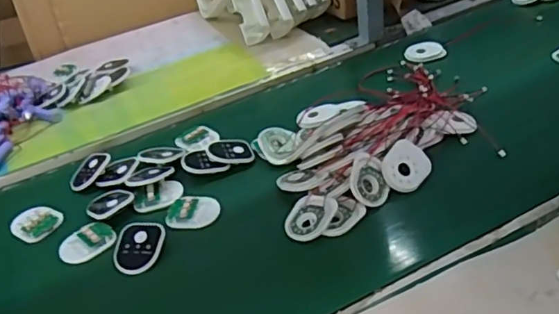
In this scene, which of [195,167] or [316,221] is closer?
[316,221]

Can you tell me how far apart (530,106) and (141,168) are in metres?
0.493

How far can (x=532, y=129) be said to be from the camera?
659mm

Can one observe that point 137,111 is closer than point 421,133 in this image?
No

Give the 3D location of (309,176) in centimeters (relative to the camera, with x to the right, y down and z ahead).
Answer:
(3.4, 2.2, 62.1)

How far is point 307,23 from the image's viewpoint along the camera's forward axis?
0.969m

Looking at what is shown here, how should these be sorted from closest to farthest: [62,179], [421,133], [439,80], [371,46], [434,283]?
[434,283], [421,133], [62,179], [439,80], [371,46]

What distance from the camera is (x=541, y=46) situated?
2.624ft

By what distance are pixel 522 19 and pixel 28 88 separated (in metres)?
0.792

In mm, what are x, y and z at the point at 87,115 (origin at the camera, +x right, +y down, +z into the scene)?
(-279, -60, 795)

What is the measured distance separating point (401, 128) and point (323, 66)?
26.1 cm

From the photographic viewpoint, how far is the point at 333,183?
0.607 m

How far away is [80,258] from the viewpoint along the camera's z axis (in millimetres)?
581

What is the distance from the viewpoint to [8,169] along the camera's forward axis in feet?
2.337

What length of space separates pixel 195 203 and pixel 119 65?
0.367 metres

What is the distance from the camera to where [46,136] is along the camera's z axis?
765mm

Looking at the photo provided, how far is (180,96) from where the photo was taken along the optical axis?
815 mm

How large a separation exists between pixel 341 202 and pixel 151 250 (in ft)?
0.673

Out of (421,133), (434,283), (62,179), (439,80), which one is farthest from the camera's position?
(439,80)

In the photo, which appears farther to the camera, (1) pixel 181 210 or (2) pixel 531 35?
(2) pixel 531 35

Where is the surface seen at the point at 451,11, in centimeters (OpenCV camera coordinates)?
(28.8, -24.4, 92.3)

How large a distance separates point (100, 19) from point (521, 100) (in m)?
0.838

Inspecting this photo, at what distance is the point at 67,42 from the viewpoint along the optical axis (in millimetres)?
1115
